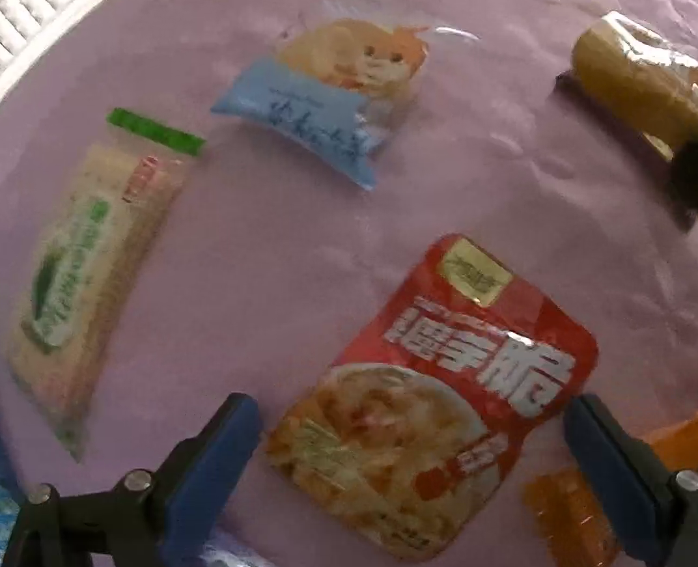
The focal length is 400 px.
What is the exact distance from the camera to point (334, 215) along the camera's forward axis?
123 millimetres

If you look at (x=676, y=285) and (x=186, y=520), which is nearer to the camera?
(x=186, y=520)

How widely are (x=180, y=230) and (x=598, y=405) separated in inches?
5.56

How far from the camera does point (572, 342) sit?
0.10 meters

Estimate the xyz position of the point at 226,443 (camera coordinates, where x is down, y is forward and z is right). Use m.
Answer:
(0.039, 0.091, -0.032)

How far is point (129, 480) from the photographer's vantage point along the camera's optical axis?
0.07m

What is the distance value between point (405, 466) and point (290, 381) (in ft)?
0.13

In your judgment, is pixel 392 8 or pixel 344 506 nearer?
pixel 344 506

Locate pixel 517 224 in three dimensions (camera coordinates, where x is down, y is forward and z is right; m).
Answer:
(-0.018, 0.114, 0.051)

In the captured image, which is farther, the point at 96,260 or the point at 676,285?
the point at 96,260

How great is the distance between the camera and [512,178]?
0.12m

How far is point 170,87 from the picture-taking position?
152mm

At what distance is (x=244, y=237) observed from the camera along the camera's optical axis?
0.416 ft

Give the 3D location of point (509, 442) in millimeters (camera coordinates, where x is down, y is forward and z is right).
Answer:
(44, 98, 43)

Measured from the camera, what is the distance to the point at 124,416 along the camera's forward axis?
0.393 ft

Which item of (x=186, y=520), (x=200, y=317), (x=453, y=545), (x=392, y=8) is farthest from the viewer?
(x=392, y=8)

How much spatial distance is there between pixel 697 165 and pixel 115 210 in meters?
0.18

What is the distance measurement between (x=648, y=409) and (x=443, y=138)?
0.367ft

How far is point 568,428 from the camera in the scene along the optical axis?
0.09m

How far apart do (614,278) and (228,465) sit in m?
0.12

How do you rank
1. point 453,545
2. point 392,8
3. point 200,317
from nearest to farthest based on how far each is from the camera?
point 453,545, point 200,317, point 392,8

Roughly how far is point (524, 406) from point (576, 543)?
4.4 centimetres

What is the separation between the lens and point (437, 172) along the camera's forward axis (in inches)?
4.79
